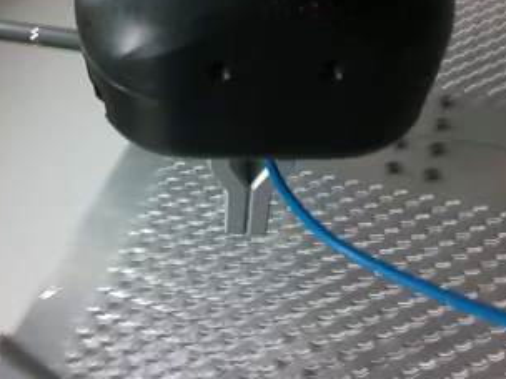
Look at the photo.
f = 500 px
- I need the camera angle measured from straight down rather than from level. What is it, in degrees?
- 38 deg
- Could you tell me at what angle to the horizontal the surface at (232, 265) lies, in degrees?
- 0 deg
